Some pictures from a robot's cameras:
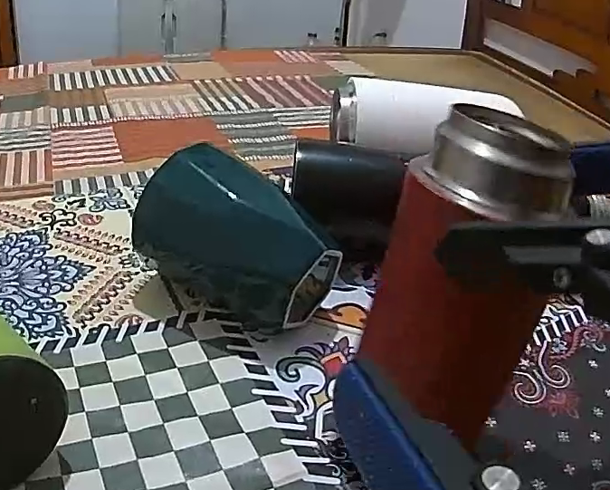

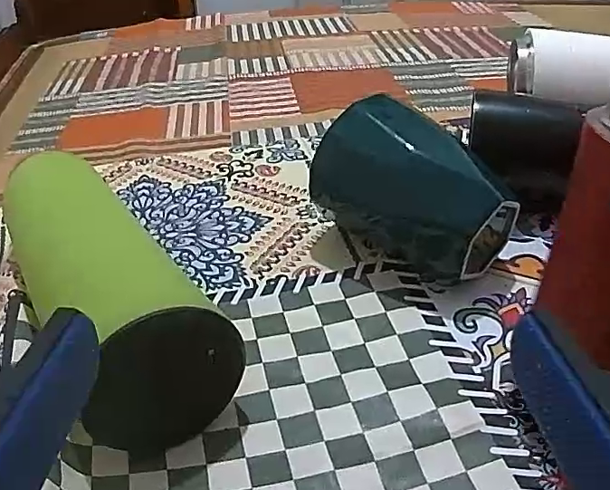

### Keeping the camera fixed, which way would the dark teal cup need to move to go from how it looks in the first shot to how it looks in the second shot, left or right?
right

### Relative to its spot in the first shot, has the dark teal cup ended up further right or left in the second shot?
right

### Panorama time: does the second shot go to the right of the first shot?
no

